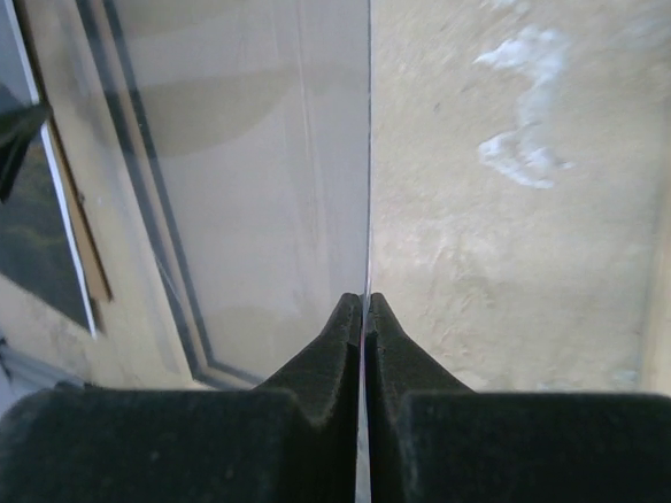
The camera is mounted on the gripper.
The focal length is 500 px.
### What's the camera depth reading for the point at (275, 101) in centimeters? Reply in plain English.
I'd say 26.1 cm.

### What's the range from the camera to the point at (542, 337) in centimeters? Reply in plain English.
That's 22.3 cm.

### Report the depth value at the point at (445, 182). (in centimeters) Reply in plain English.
That's 22.1 cm.

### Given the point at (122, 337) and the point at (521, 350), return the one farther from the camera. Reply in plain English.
The point at (122, 337) is further.

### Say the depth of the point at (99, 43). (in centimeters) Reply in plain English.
Depth: 33.0 cm.

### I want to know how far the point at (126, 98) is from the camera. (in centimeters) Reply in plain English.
I'd estimate 33.6 cm.

